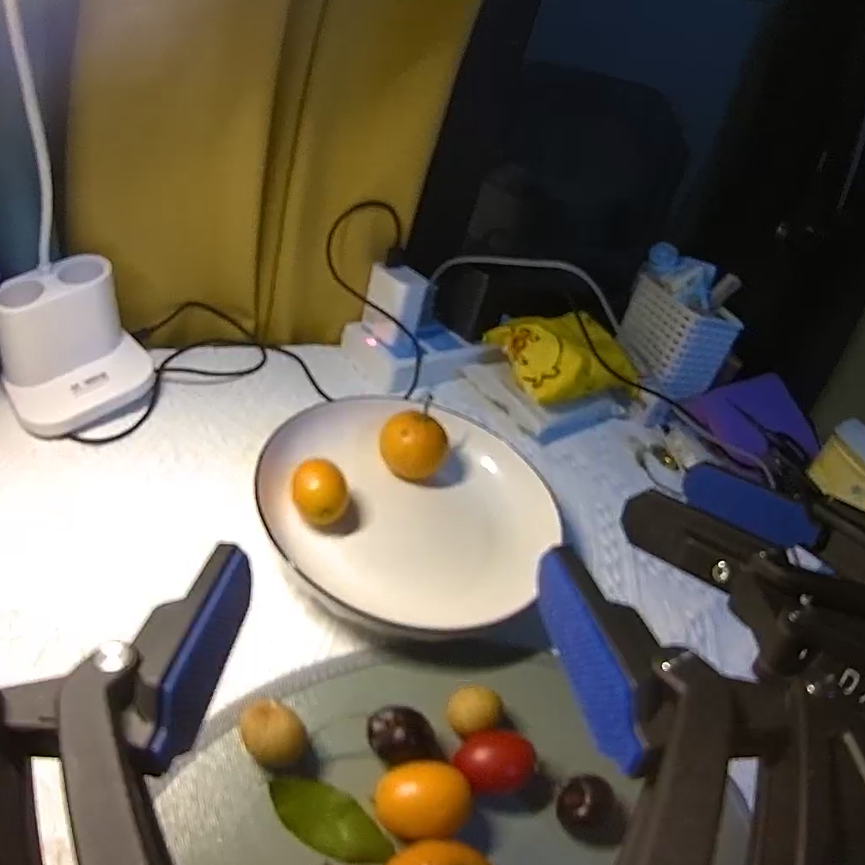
To fit around the smooth orange seen at (316, 485), the fingers should spread 30 mm.
When the white basket seen at (679, 346) and the smooth orange seen at (316, 485) are compared by distance to the camera, the closer is the smooth orange.
Between the white plate seen at (445, 556) and the smooth orange seen at (316, 485), the distance is 84 mm.
